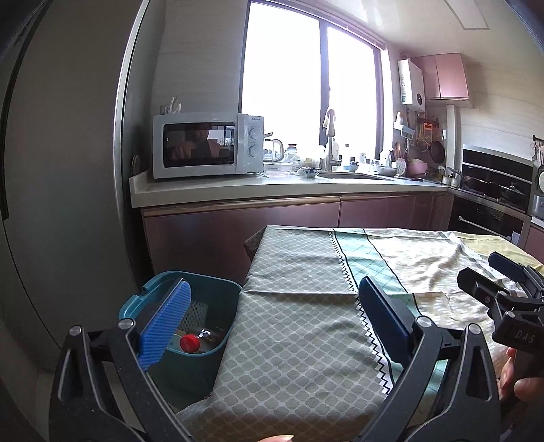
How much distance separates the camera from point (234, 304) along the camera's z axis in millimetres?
381

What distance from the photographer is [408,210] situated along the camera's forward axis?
110.2 cm

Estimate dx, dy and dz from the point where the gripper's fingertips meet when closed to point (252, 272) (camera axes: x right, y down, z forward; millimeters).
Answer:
(-35, 50, 195)

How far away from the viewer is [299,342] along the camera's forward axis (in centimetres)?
19.5

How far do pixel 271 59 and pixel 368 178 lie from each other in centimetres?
109.6

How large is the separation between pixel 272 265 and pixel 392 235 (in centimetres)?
34.8

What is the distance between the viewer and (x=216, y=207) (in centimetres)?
61.5

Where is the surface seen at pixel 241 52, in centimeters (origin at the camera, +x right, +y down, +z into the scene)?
(-20.0, -101.2, 96.0)

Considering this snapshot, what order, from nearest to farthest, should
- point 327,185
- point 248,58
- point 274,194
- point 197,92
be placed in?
point 274,194
point 327,185
point 197,92
point 248,58

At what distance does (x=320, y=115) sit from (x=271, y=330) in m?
1.58

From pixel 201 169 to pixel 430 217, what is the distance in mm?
1609

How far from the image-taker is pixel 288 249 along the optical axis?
411 millimetres

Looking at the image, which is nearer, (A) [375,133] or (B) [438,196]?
(B) [438,196]

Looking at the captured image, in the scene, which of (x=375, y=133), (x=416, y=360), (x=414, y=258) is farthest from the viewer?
(x=375, y=133)

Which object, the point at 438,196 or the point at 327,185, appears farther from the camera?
the point at 438,196

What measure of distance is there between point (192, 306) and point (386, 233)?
506 mm

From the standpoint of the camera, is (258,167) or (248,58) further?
(248,58)

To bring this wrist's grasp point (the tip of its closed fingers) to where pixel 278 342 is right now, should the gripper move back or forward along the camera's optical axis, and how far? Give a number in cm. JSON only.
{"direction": "forward", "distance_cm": 6.4}

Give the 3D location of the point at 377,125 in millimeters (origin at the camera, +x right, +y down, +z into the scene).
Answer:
(1027, -936, 1740)

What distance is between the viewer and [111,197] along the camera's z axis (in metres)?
0.40

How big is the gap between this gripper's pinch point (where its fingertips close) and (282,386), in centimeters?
11.5

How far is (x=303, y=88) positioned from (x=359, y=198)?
3.289 feet

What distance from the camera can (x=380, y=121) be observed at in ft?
5.64

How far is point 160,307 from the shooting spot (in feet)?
0.25

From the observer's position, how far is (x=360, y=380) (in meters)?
0.14

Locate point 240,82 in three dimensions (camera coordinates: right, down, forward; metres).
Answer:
(-0.201, -0.821, 1.044)

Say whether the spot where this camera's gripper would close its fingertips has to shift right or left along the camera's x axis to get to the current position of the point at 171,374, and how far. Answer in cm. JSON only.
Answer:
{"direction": "left", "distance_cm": 17.1}
